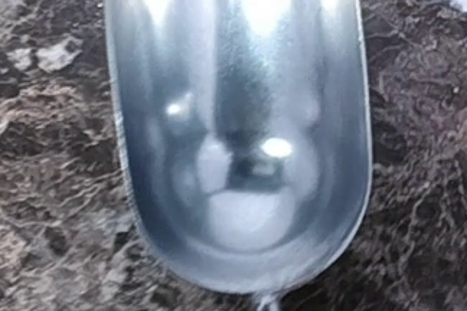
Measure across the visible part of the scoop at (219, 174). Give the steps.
Physical span ≈ 5.7 cm
Opposite edges: (128, 184), (371, 160)
Span in the image = sqrt((371 - 128)^2 + (184 - 160)^2) = 244 px
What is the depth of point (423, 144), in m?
0.15
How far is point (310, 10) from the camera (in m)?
0.10
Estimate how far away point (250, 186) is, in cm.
11.2
